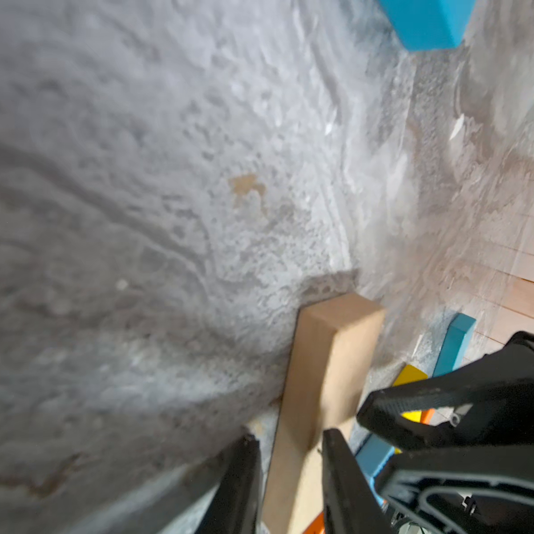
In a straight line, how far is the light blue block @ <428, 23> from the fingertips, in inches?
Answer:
About 4.4in straight-line.
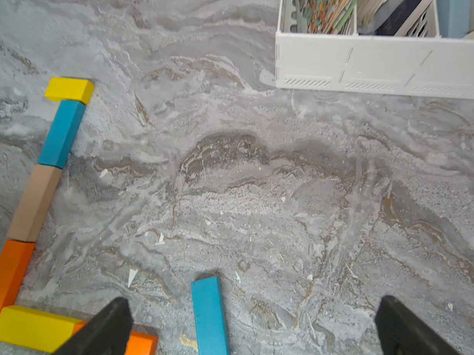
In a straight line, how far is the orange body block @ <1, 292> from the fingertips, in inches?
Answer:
About 14.4in straight-line.
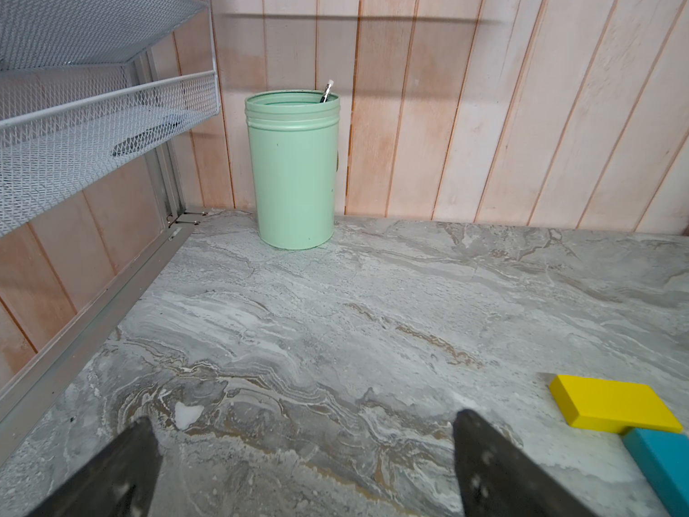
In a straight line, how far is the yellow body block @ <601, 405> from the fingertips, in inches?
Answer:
About 9.4in straight-line.
